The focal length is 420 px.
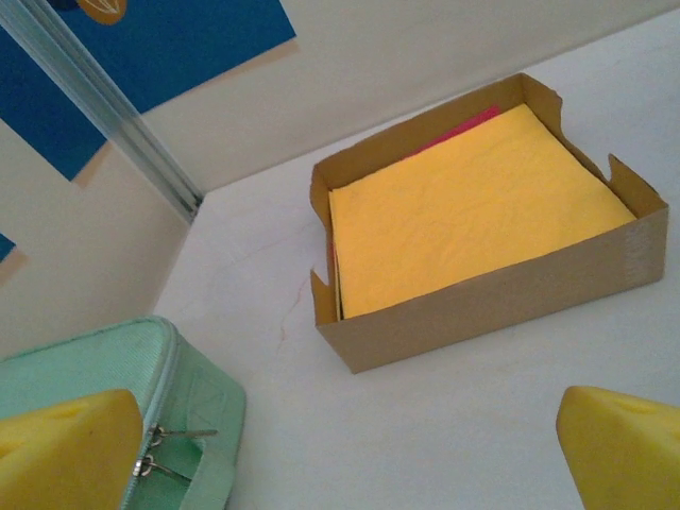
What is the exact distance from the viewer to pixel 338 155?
1.332ft

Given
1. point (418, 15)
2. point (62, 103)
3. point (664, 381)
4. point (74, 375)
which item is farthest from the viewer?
point (62, 103)

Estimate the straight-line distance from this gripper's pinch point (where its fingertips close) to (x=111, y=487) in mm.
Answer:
51

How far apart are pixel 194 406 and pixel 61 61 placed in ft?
1.586

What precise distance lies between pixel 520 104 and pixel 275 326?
0.973 feet

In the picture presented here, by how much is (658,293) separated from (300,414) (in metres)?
0.238

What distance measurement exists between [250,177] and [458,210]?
1.137 ft

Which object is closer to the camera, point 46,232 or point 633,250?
point 633,250

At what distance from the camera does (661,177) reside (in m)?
0.295

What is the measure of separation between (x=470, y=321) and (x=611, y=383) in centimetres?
8.0

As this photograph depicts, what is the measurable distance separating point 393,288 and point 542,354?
0.351 feet

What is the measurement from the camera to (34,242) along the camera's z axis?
43.1 centimetres

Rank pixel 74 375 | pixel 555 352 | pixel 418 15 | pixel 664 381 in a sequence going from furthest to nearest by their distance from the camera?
pixel 418 15, pixel 74 375, pixel 555 352, pixel 664 381

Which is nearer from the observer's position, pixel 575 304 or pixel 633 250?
pixel 633 250

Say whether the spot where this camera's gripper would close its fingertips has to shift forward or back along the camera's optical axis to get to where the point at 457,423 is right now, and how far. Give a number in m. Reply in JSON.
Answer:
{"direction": "forward", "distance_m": 0.149}

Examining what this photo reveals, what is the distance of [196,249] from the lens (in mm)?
518

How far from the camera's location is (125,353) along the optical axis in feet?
0.881

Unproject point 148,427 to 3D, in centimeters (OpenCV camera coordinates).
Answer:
(-10.4, 9.4, 22.4)

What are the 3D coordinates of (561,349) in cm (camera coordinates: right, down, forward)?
(13.1, 5.6, 24.5)

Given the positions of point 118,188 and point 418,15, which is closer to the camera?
point 418,15

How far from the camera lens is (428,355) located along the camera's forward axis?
280 mm

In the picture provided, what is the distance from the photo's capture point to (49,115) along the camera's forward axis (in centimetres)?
48.9

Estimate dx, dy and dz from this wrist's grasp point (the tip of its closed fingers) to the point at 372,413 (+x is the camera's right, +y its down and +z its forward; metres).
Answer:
(0.019, 0.068, 0.176)

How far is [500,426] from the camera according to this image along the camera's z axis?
0.231m

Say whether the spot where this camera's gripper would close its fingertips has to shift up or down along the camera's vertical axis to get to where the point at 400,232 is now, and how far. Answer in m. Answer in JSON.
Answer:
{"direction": "up", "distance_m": 0.053}

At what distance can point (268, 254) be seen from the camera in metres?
0.441

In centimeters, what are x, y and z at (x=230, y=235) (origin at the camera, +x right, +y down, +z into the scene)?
(-13.4, -2.3, 50.5)
